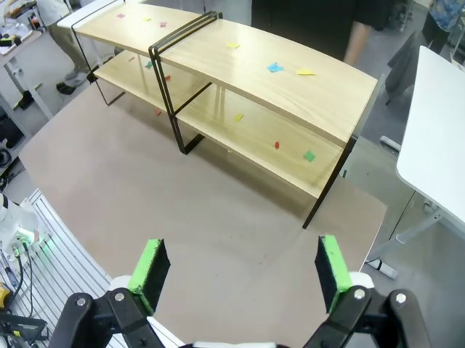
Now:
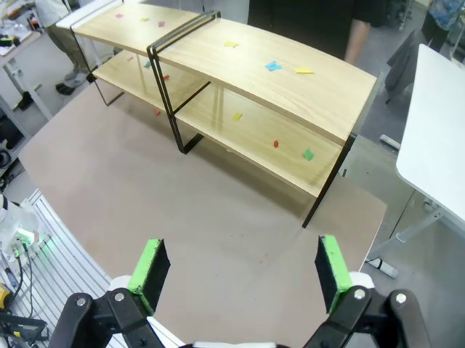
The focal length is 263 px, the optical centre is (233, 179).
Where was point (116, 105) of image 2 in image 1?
[117, 105]
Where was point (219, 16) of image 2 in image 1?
[220, 17]
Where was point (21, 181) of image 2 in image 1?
[21, 180]
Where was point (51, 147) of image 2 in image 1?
[52, 147]
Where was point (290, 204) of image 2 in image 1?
[290, 204]
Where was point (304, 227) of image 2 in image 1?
[304, 228]
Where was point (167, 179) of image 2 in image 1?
[168, 179]
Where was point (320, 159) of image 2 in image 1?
[321, 161]
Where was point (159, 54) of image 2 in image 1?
[161, 55]
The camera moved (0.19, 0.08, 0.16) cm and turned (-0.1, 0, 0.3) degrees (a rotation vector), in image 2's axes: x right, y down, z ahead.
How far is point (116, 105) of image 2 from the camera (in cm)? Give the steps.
Match in image 1: (117, 105)
Lens distortion: too large to triangulate
Depth ≈ 89.0 cm
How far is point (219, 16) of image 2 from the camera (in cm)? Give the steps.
Match in image 1: (220, 17)
Lens distortion: too large to triangulate
Depth ≈ 55.1 cm
